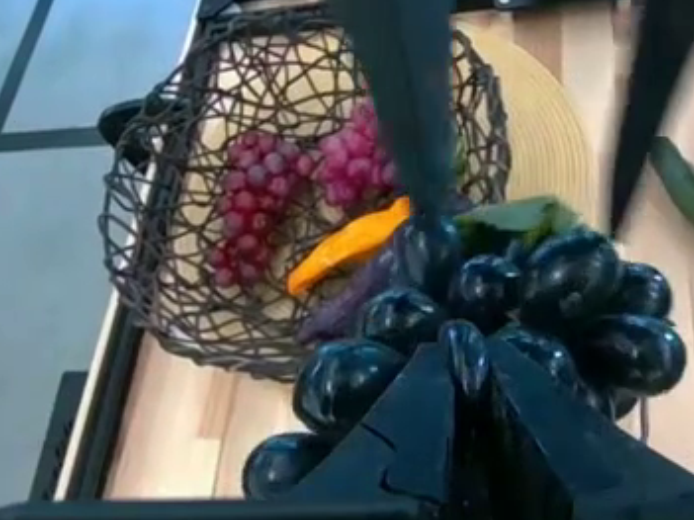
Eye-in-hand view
> what depth is the surface at [451, 455] at
Depth: 0.070m.
> what depth is the surface at [515, 248] at
Depth: 0.141m.
> what depth is the surface at [517, 317] at
Depth: 0.131m.
> what depth is the surface at [384, 451] at
Depth: 0.068m.
> what depth is the surface at [329, 483] at
Depth: 0.062m.
> what depth is the surface at [32, 220] at
Depth: 1.886m.
> Is the surface at [129, 16] out past 1.5m from the camera? True or false?
True.
> If you measured straight from the surface at [129, 16] to the surface at [451, 455] with a ruler, what would you get?
~2.351m
